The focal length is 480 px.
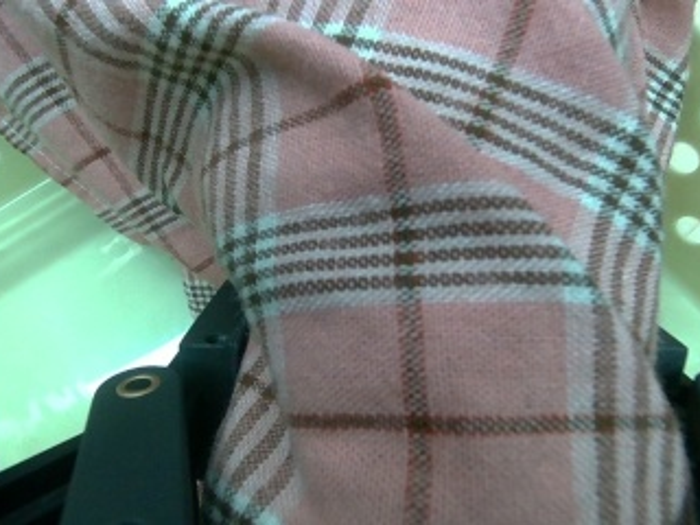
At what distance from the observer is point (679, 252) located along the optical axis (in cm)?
12.8

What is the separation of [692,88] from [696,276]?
5.6cm

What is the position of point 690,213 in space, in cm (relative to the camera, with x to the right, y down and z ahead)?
(8.7, -1.3, 11.8)

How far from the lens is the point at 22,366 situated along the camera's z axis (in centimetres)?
15.3

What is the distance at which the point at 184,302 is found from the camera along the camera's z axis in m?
0.153

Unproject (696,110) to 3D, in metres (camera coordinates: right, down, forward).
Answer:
(0.076, -0.034, 0.101)

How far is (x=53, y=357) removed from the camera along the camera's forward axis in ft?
0.503

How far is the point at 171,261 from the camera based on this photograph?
160 millimetres

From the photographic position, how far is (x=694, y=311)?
0.134m

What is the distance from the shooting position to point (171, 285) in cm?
15.7

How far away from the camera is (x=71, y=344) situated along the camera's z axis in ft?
0.506

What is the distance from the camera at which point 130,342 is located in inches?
6.00

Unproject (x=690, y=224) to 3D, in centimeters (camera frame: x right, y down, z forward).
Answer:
(8.9, -1.0, 12.0)
